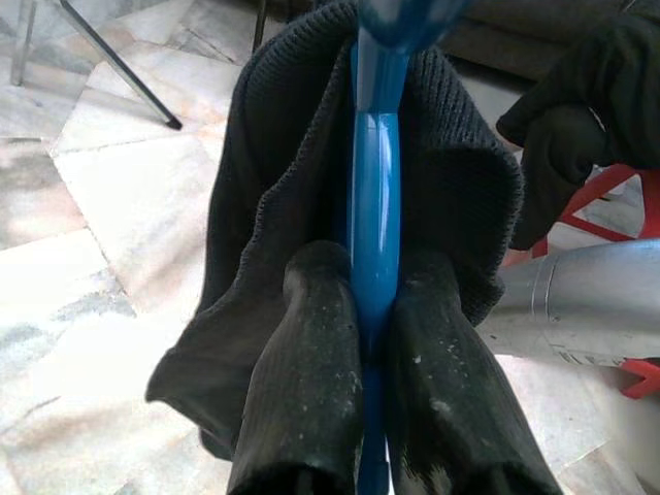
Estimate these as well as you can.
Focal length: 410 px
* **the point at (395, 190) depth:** 7.8 cm
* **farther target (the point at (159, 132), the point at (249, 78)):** The point at (159, 132)
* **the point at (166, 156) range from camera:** 98.4 cm
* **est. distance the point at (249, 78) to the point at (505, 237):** 8.2 cm
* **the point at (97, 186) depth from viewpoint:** 91.8 cm
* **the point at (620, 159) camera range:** 62.2 cm
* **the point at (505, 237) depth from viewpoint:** 9.6 cm
